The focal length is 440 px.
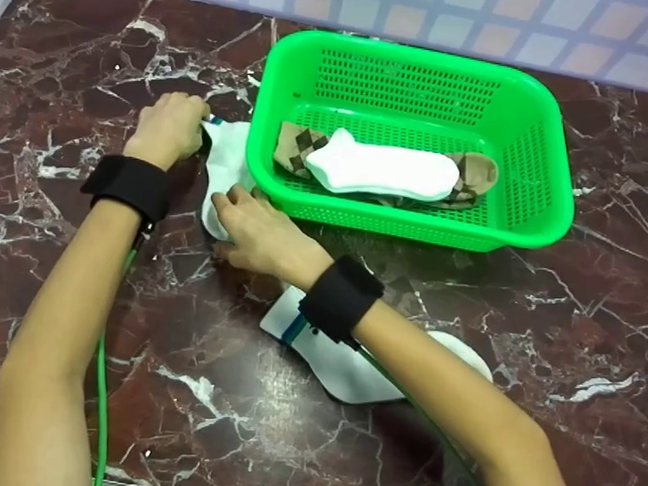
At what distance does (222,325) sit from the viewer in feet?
1.59

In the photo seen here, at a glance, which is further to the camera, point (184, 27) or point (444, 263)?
point (184, 27)

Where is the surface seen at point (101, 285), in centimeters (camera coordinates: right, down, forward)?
(-18.8, 3.6, 35.2)

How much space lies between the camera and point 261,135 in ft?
1.66

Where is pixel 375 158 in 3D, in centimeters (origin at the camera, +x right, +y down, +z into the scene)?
(6.5, -10.8, 57.1)

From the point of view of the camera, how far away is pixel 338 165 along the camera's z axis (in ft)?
1.82

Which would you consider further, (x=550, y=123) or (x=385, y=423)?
(x=550, y=123)

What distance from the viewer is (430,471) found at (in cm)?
46.0

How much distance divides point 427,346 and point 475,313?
0.20 meters

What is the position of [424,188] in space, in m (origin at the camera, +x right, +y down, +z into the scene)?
(0.124, -0.067, 0.562)

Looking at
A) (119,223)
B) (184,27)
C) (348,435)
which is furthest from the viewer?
(184,27)

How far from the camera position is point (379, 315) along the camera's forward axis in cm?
39.4

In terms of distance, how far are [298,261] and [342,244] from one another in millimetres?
167

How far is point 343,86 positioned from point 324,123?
0.06m

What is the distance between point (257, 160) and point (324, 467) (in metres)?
0.33

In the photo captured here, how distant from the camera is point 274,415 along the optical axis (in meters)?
0.45

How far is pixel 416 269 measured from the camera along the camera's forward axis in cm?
56.7

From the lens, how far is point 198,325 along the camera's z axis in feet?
1.58

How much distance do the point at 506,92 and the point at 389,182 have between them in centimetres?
22.5

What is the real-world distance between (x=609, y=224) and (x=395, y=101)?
34.4cm

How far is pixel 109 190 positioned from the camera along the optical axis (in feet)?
1.30

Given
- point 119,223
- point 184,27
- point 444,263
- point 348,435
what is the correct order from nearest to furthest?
point 119,223 → point 348,435 → point 444,263 → point 184,27

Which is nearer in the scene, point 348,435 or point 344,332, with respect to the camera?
point 344,332
